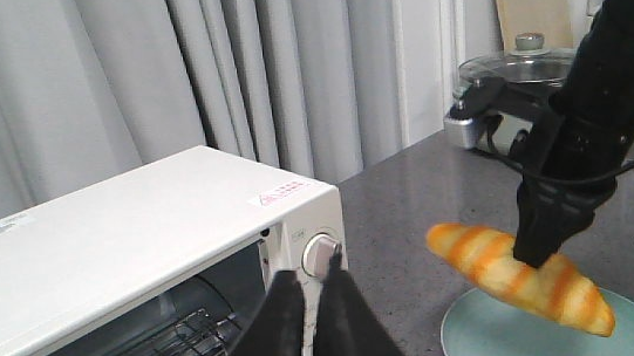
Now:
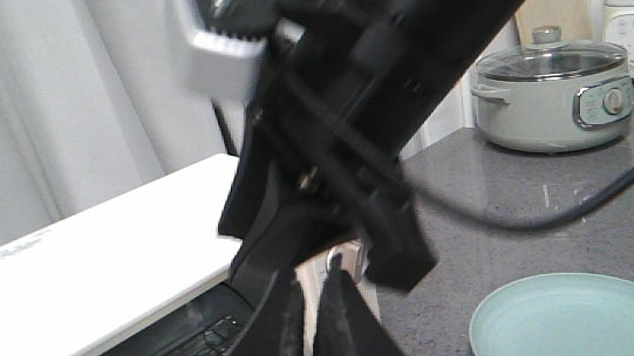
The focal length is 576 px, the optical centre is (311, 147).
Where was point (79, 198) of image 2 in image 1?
[53, 184]
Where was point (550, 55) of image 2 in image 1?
[532, 62]
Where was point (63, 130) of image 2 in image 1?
[40, 115]
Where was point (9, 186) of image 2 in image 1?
out of view
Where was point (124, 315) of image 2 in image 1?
[94, 304]
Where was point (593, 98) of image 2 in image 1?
hidden
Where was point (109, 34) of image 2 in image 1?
[91, 19]
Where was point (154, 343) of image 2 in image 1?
[124, 334]
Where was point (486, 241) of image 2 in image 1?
hidden
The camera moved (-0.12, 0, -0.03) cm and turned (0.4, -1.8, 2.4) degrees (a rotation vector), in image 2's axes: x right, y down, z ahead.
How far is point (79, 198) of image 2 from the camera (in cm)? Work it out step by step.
In image 1: (53, 184)
Lens distortion: small
Corrected for the turn = (53, 184) rotated by (-0.4, 1.8, -2.4) degrees = (76, 198)
Disparity in x = 76 − 79 = -3 px, too small to triangulate
Depth by eye ≈ 68.1 cm
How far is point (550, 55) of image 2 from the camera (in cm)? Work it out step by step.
In image 1: (532, 62)
Lens distortion: small
Corrected for the turn = (532, 62) rotated by (-0.4, 1.8, -2.4) degrees = (549, 55)
Disparity in x = 549 − 550 = -1 px, too small to triangulate
Depth by eye ≈ 94.7 cm
